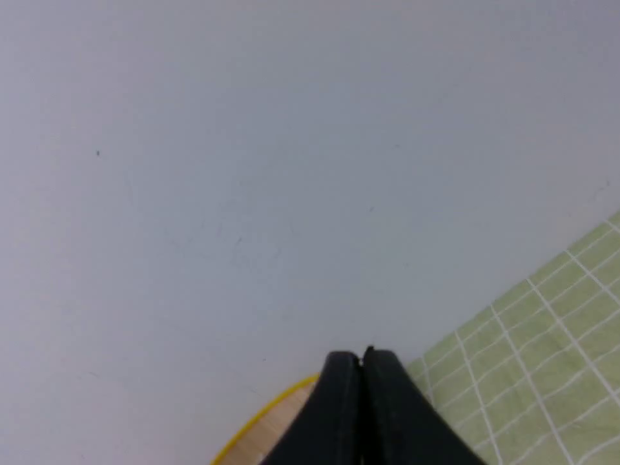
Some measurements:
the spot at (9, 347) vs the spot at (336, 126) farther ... The spot at (9, 347).
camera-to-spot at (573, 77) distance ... 22 inches.
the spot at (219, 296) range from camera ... 26 inches.
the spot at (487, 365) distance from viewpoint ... 21 inches.
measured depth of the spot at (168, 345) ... 27 inches.
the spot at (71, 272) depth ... 26 inches.
